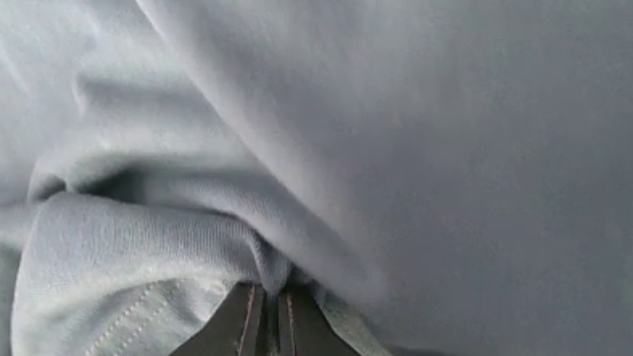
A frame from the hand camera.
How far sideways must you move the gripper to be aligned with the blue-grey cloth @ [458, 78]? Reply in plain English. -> In the left-right direction, the blue-grey cloth @ [458, 78] is displaced from the claw by 1.3 inches to the right.
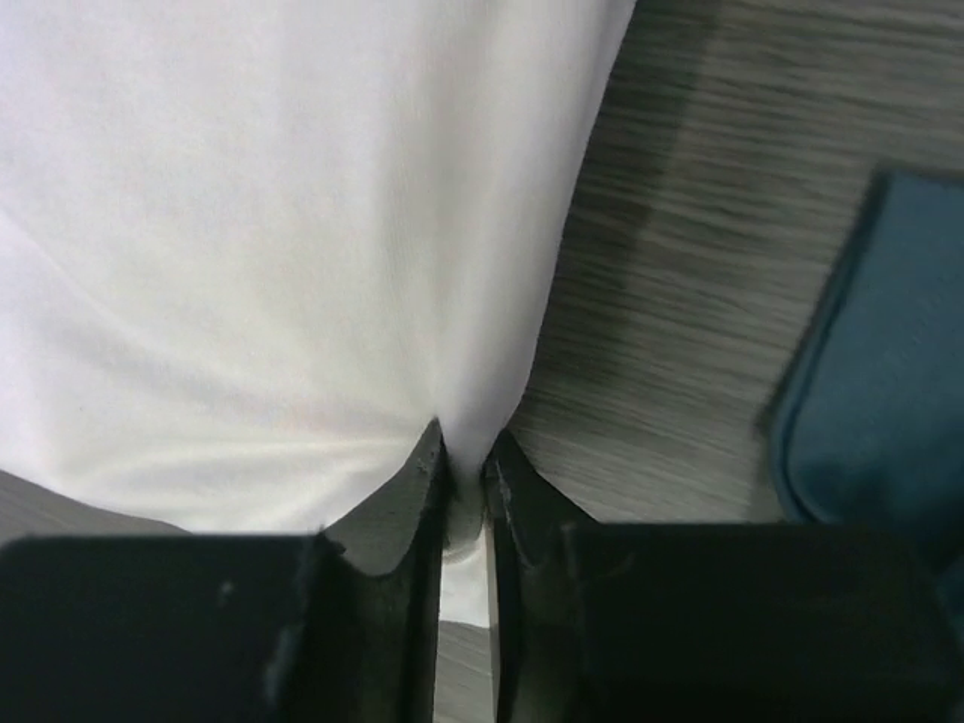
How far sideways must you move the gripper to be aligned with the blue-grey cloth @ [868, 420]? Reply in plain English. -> In the left-right direction, the blue-grey cloth @ [868, 420] is displaced from the claw by 3.3 inches to the right.
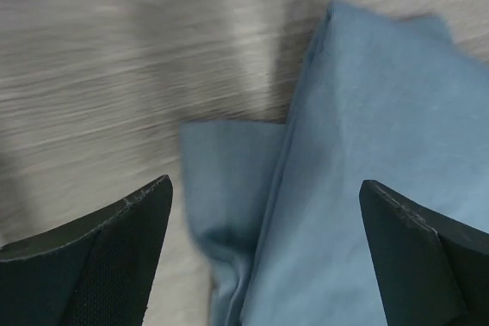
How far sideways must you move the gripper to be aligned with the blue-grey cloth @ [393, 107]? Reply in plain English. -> In the left-right direction, the blue-grey cloth @ [393, 107] is displaced from the claw by 2.6 inches to the right.
